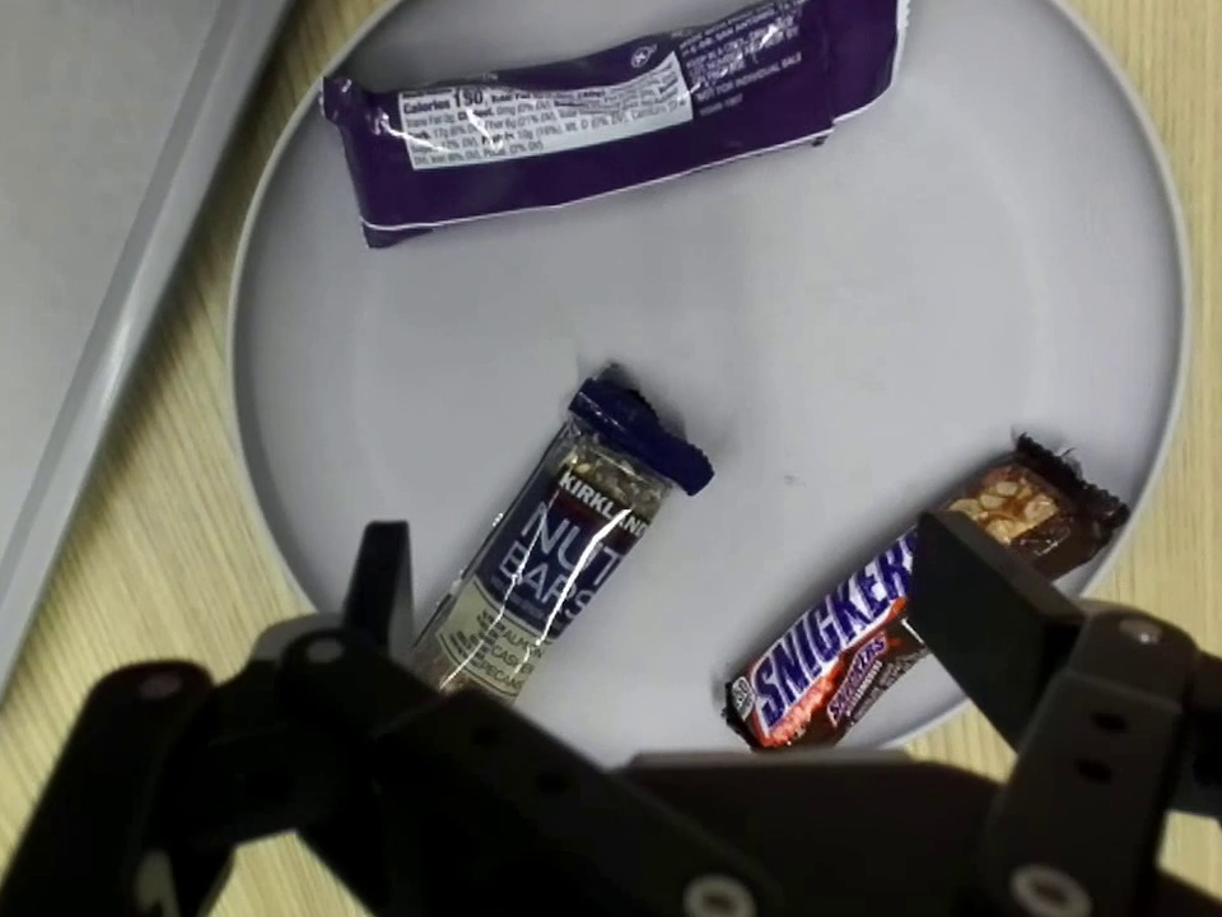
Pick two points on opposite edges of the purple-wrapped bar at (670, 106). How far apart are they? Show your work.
Real span ~ 14.0 cm
Opposite edges: (349, 162), (895, 67)
Apparent span = sqrt((895 - 349)**2 + (162 - 67)**2) = 554 px
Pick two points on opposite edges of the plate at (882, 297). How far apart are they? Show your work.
Real span ~ 26.4 cm
Opposite edges: (247, 475), (1186, 311)
Apparent span = sqrt((1186 - 247)**2 + (475 - 311)**2) = 953 px
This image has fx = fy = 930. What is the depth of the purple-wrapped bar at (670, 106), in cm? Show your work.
Depth = focal length * real span / apparent span = 930 * 14.0 / 554 = 23.5 cm
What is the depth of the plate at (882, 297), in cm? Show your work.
Depth = focal length * real span / apparent span = 930 * 26.4 / 953 = 25.8 cm
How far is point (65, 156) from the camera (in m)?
0.266
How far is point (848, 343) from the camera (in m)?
0.268
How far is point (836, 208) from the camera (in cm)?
25.6
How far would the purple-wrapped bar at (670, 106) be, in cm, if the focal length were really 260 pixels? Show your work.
Depth = focal length * real span / apparent span = 260 * 14.0 / 554 = 6.6 cm
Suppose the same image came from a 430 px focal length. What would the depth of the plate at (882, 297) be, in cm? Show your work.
Depth = focal length * real span / apparent span = 430 * 26.4 / 953 = 11.9 cm
